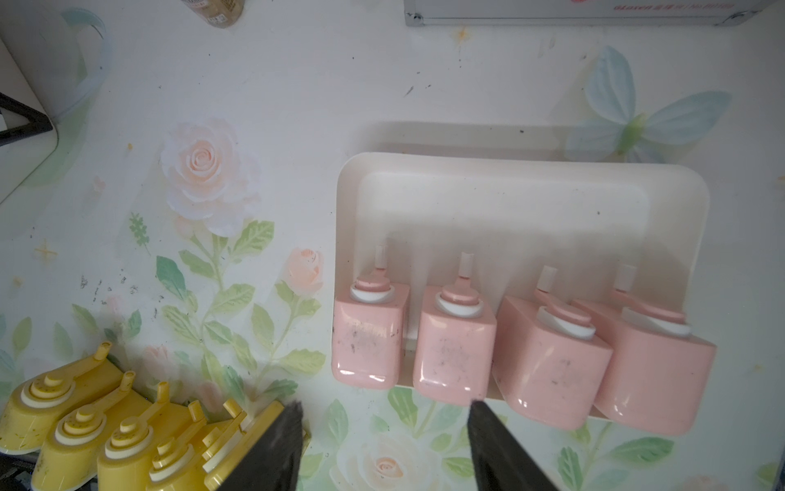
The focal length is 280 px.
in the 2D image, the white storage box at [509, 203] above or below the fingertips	above
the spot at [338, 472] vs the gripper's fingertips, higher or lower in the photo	lower
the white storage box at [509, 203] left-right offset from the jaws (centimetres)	right by 11.1
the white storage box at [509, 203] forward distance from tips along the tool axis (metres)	0.182
